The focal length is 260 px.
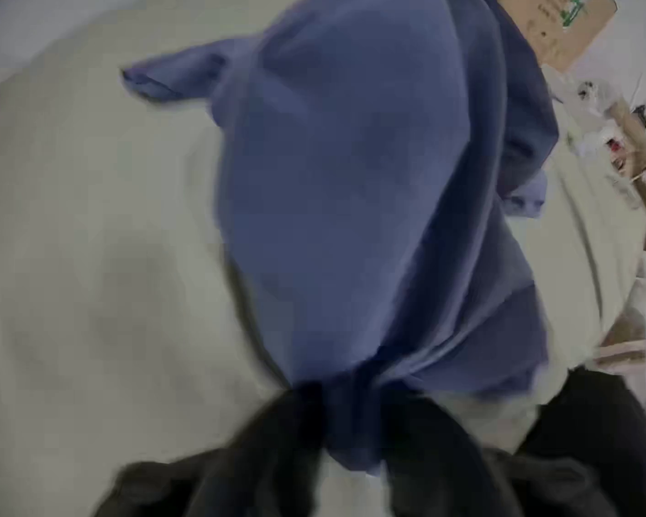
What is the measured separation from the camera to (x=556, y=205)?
0.602 ft

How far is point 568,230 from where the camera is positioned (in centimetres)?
17.3

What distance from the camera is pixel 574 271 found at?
0.506 feet

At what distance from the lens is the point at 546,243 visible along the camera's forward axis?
0.160m

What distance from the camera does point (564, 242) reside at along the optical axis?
165mm

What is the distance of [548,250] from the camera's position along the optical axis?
0.157 m
